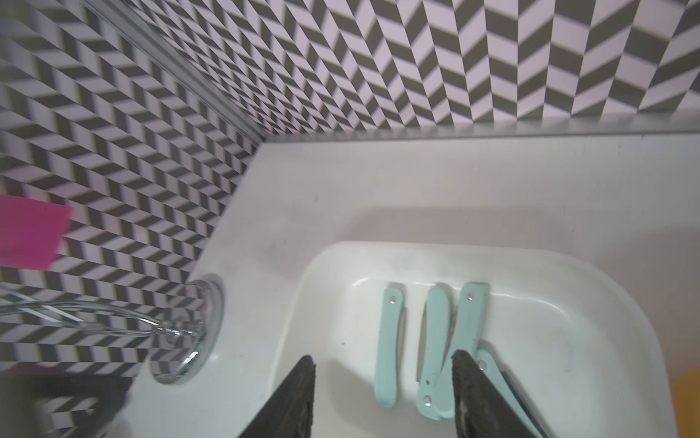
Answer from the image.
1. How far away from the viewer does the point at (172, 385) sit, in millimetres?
346 mm
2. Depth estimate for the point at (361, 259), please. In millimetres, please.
262 mm
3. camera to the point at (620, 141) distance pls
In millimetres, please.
219 mm
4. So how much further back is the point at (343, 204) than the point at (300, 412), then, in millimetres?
268 mm
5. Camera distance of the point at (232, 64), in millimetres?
391 mm
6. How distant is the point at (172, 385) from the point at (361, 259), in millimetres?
331 mm
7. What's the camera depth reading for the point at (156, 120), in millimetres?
441 mm
